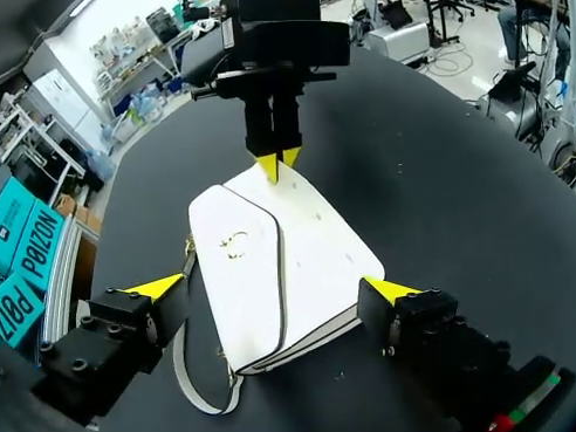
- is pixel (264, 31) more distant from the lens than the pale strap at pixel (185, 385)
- no
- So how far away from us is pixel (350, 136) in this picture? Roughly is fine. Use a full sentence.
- Measured from the camera, pixel (350, 136) is 31 cm away.
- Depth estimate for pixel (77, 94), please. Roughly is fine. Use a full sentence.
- The camera is separated from pixel (77, 94) by 266 cm.
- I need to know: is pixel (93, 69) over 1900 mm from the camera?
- yes
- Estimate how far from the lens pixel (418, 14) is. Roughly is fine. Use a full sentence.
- The distance between the lens and pixel (418, 14) is 182 cm.
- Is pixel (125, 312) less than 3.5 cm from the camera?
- no
